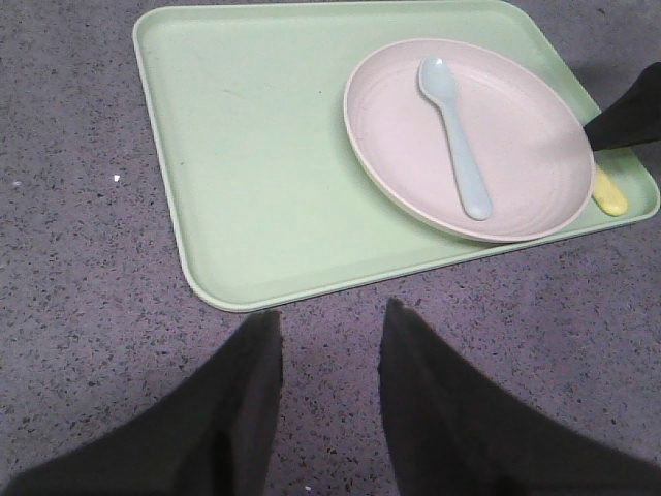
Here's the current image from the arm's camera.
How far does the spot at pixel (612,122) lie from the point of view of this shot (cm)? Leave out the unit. 38.7
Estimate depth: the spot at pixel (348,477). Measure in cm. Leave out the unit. 27.0
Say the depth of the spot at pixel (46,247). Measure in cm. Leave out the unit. 30.0
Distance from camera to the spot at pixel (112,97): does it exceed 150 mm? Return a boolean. True
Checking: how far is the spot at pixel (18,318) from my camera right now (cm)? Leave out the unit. 27.6
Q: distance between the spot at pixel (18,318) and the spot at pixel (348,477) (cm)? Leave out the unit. 19.7
